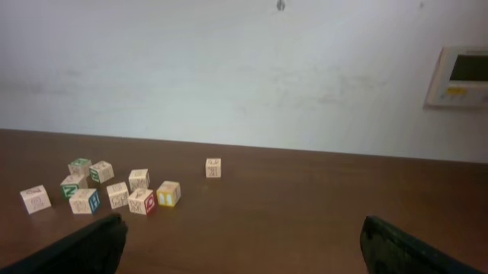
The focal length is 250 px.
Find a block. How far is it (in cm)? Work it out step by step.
Location: (36, 201)
Edges: (31, 188), (39, 209)
Apparent size = sqrt((39 - 31)^2 + (209 - 188)^2) = 22 px
Actual size ≈ 3.9 cm
Distance from the camera = focal length * actual size / apparent size = 250 * 3.9 / 22 = 44.3 cm
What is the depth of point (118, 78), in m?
0.634
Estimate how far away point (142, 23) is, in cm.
57.4
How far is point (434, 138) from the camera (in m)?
0.591
